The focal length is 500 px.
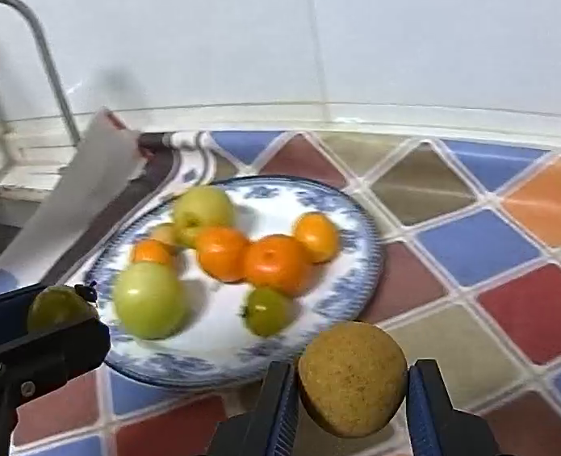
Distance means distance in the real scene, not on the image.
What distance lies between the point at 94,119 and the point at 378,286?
1.051 feet

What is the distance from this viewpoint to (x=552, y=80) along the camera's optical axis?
12.75 inches

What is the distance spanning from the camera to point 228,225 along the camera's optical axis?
1.183ft

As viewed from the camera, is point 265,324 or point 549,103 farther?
point 549,103

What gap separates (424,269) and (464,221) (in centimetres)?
6.3

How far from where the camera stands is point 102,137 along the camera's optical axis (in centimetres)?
46.1

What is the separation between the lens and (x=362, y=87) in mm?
400

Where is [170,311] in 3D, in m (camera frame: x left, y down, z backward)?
(0.069, 0.051, -0.302)

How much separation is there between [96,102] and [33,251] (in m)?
0.205

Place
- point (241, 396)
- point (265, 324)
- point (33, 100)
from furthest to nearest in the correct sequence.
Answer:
point (33, 100) → point (265, 324) → point (241, 396)

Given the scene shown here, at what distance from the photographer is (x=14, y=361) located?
0.431 feet

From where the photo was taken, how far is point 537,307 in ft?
0.884

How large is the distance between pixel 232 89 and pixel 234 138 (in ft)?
0.158

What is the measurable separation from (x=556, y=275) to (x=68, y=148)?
55.6cm

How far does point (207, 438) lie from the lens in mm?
246

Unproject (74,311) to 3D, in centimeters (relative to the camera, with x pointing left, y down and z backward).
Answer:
(7.3, 2.8, -16.4)

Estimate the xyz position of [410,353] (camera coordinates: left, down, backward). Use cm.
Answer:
(-7.2, 7.0, -26.5)

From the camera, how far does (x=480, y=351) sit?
255mm

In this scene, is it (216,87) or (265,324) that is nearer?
(265,324)

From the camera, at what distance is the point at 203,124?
18.81 inches

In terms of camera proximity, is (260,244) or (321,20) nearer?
(260,244)

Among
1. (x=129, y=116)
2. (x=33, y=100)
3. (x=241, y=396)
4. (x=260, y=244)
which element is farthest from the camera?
(x=33, y=100)

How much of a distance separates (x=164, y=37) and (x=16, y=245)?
9.31 inches
